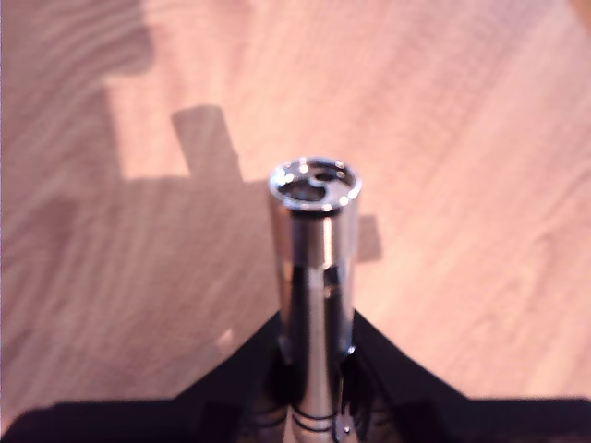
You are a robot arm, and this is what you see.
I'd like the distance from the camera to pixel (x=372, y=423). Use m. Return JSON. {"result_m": 0.091}
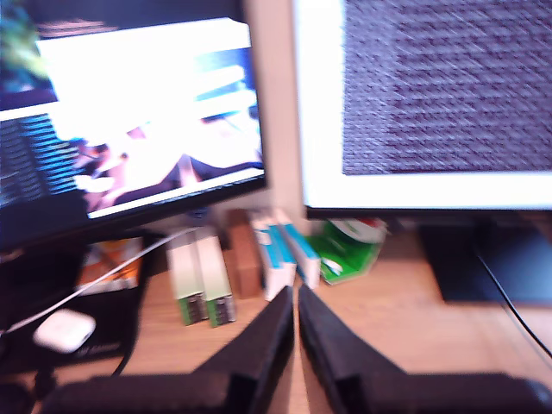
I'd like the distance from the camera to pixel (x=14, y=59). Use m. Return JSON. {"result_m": 0.345}
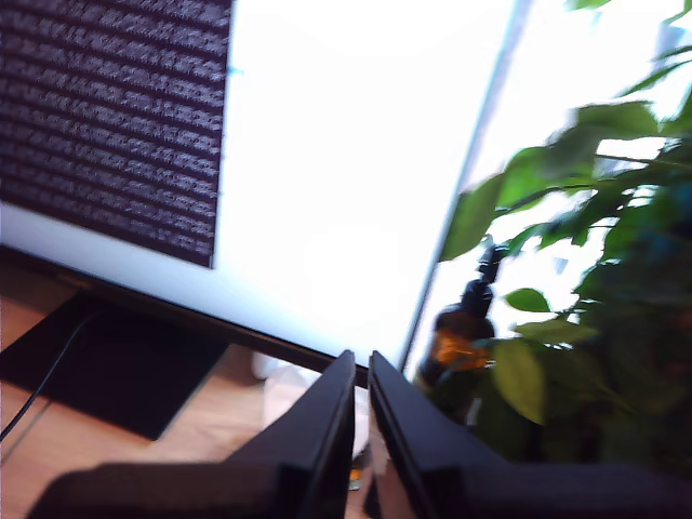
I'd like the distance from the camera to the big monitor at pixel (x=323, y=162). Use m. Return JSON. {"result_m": 0.309}
